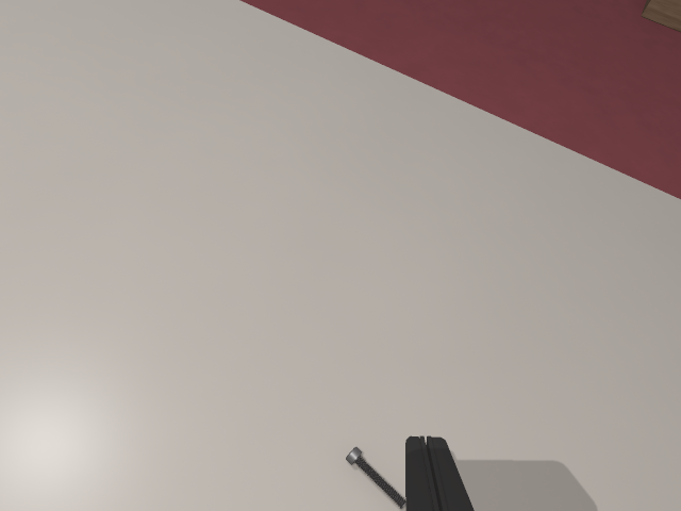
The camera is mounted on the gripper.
How much should the claw move across and up or down to aim at the surface at <48, 454>?
5.1 in to the left, 0.8 in down.
sideways offset the bolt near <375, 476> vs gripper
0.5 in to the left.
sideways and vertical correction to aim the gripper at the surface at <598, 299>?
4.0 in to the right, 0.0 in up.
Seen from my wrist camera, is the bolt near <375, 476> above or below my line, and how far?
1.3 in down.
Compute the depth of the bolt near <375, 476> in camera coordinates.
7.8 in.
Where does the surface at <593, 460> sit relative to the end effector, in its frame, along all three axes?
3.0 in to the right, 1.7 in down, 1.8 in forward.
remaining end effector advance to the surface at <598, 299>?
4.3 in.
